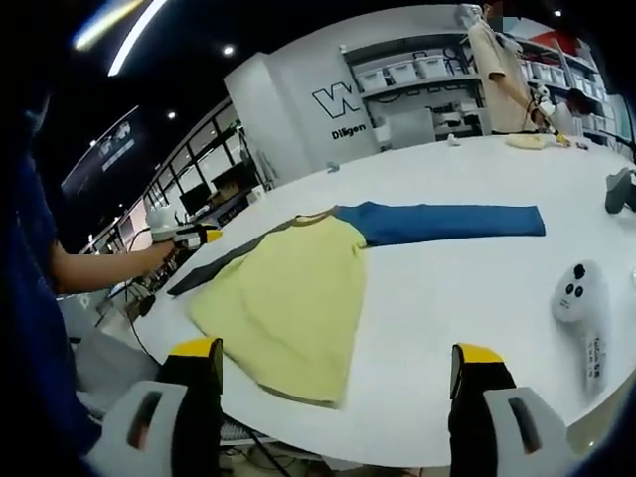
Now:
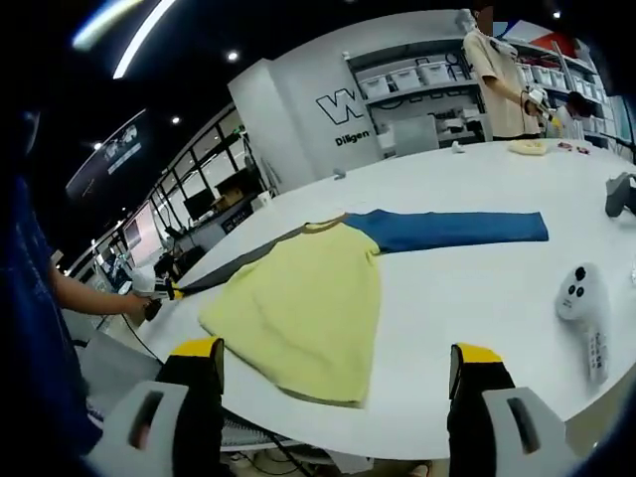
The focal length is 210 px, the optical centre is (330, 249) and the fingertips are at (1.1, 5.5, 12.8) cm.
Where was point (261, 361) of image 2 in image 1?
[243, 356]
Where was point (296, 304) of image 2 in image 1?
[280, 298]
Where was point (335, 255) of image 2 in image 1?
[322, 248]
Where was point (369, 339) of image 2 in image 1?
[349, 335]
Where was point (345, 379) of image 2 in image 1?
[323, 377]
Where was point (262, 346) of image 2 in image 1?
[245, 341]
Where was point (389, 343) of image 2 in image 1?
[370, 340]
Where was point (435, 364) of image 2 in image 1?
[423, 361]
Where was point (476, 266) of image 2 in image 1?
[468, 261]
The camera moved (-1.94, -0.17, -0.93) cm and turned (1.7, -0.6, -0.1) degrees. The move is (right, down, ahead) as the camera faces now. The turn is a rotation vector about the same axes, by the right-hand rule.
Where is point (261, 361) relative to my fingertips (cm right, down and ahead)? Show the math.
Match in image 1: (243, 356)
Lens distortion: too large to triangulate
Depth ≈ 23.5 cm
Right of the camera ≈ -8.9 cm
Down from the camera ≈ 14.5 cm
From the fingertips = (right, down, depth) − fingertips = (-8.9, 14.5, 23.5) − (1.1, 5.5, 12.8) = (-10.0, 9.0, 10.7) cm
Between the fingers? no
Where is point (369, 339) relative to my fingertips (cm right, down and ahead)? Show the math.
Match in image 1: (349, 335)
Lens distortion: small
With the camera's turn undone = (349, 335) rotated by (-1.7, 0.6, 0.1) degrees = (351, 342)
Disparity in x = 351 − 369 = -18 px
Pixels from centre = 351 − 330 = 21 px
Depth = (focal length × move right − pixels from centre × move ahead) / disparity = (210 × (-1.94) − 21 × (-0.93)) / (-18) = (-407.4 − (-19.53)) / (-18) = -387.87 / (-18) = 21.5 cm
Right of the camera ≈ 4.3 cm
Down from the camera ≈ 10.0 cm
From the fingertips = (right, down, depth) − fingertips = (4.3, 10.0, 21.5) − (1.1, 5.5, 12.8) = (3.2, 4.5, 8.7) cm
Between the fingers? no
